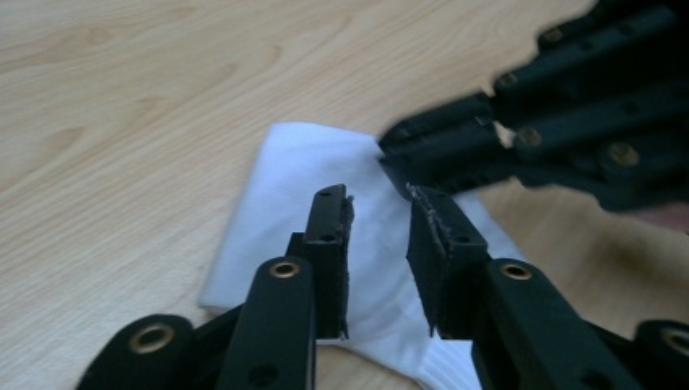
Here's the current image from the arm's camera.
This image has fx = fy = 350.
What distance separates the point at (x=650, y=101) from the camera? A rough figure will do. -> Roughly 9 cm
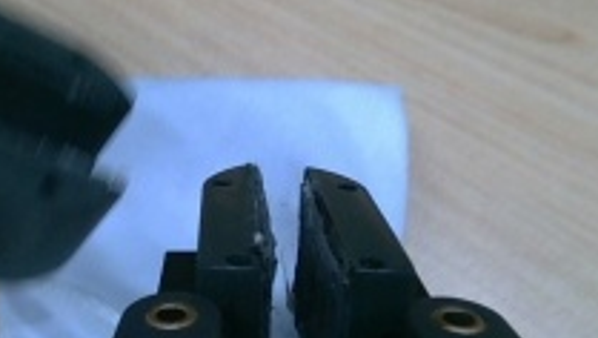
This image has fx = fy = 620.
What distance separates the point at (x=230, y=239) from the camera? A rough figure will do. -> Roughly 8 cm
